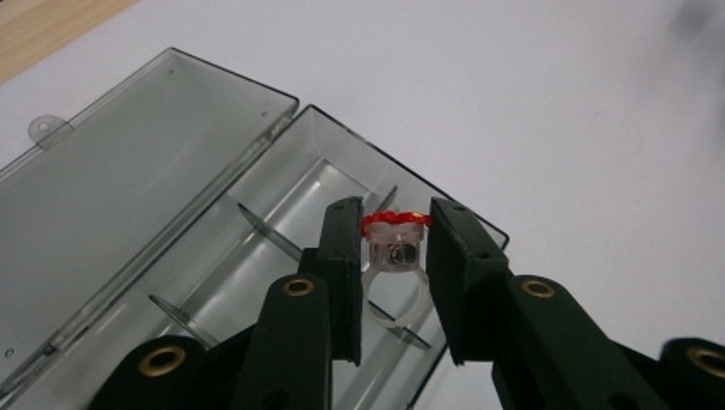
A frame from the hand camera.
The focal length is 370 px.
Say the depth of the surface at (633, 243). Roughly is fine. 23 cm
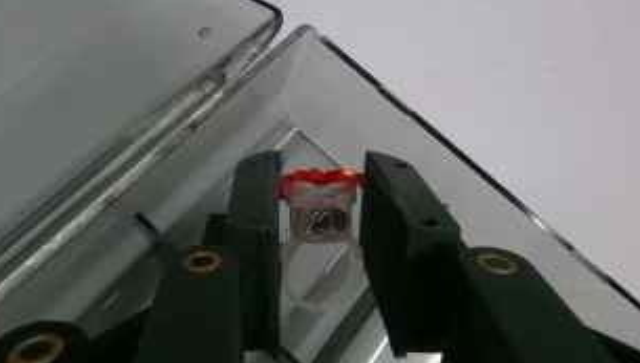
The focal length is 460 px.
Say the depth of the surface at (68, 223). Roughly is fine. 9 cm
